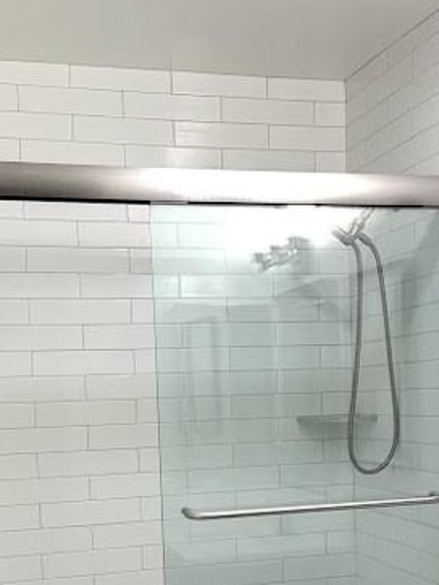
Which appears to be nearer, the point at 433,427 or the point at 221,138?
the point at 433,427

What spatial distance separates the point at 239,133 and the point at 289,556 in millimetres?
1510

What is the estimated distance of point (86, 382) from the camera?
10.3ft

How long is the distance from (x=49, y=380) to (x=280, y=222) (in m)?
1.06

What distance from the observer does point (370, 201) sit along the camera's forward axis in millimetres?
2526

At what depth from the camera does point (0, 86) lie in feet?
10.2

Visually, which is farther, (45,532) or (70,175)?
(45,532)

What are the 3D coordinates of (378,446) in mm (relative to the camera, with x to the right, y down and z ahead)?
(433, 419, 2515)

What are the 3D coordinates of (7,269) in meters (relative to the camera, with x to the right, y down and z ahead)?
(-0.69, -0.07, 3.10)

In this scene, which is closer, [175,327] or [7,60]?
[175,327]

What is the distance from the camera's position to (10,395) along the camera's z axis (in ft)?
10.1

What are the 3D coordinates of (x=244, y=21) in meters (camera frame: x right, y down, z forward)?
(0.07, -0.75, 2.82)

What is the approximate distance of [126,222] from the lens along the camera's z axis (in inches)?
127

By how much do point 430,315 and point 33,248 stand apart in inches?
52.0

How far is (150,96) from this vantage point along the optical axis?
3223mm

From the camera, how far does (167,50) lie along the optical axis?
10.0 feet

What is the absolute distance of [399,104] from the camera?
2961 mm

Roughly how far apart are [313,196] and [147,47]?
86 centimetres

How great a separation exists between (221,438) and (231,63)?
4.45 feet

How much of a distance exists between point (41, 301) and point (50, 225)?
0.25 meters

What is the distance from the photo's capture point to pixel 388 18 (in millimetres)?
2809
